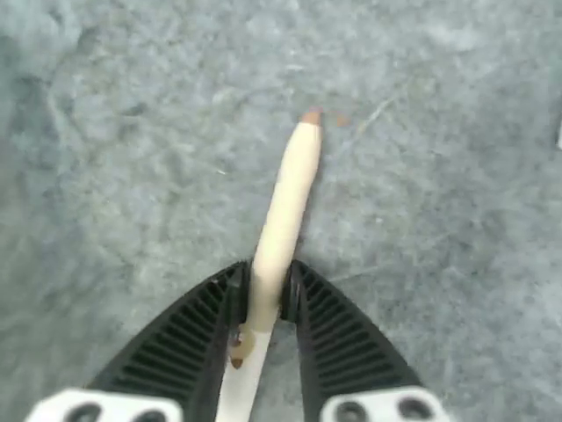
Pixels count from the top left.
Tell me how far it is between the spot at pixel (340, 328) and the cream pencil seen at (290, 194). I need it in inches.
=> 2.1 inches
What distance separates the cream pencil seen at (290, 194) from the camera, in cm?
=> 14.0 centimeters
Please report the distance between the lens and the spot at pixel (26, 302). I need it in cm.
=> 14.3 centimeters
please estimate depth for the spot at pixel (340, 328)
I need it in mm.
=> 102 millimeters
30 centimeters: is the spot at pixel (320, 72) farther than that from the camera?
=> no
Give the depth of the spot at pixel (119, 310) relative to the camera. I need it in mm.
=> 148 millimeters
